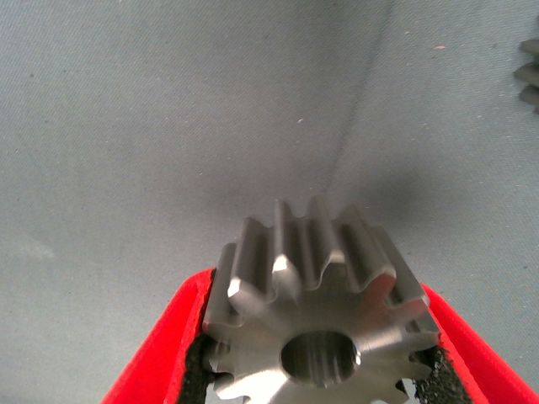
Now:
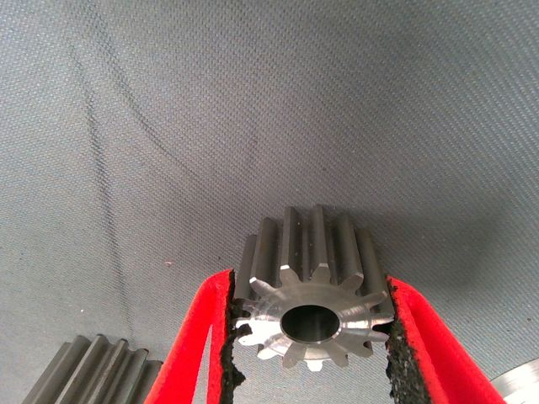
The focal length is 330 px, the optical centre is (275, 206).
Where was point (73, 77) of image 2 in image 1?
out of view
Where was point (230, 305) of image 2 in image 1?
on the gripper
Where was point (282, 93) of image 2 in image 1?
out of view
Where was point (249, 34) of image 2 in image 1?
out of view
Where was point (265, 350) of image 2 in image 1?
moved
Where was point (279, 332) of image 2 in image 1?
moved
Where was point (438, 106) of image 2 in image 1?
out of view
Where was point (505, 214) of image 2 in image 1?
out of view
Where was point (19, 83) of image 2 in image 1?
out of view
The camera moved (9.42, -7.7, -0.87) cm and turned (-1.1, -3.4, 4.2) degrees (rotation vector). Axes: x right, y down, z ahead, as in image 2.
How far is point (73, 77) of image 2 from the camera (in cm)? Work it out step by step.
Match in image 1: out of view, so can't triangulate
Estimated depth ≈ 8.1 cm
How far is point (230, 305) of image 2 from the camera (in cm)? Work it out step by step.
Match in image 1: it moves with the camera, so can't triangulate
Estimated depth ≈ 8.2 cm
